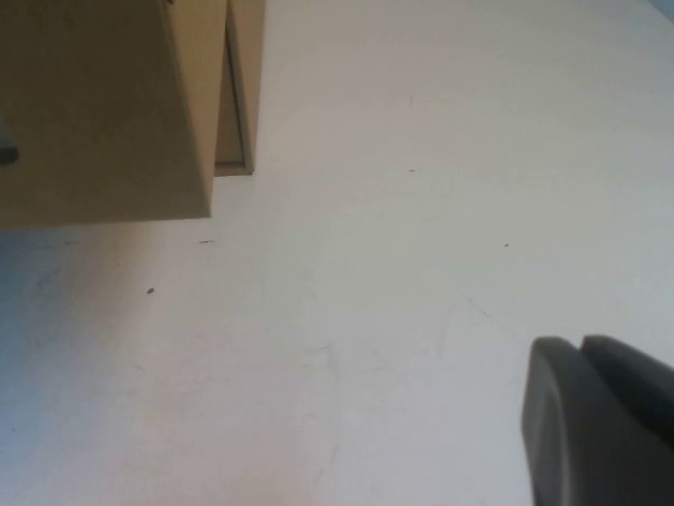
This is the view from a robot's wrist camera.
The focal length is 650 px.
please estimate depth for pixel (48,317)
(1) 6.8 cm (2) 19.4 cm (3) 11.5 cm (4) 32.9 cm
4
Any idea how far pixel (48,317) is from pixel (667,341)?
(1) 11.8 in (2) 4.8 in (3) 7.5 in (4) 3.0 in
1
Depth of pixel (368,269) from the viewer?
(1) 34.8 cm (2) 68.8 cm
1
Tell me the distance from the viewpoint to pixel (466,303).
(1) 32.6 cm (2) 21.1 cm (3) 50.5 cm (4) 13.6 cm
1
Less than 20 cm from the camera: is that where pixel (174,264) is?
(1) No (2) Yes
1
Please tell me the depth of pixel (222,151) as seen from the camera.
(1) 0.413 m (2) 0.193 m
1
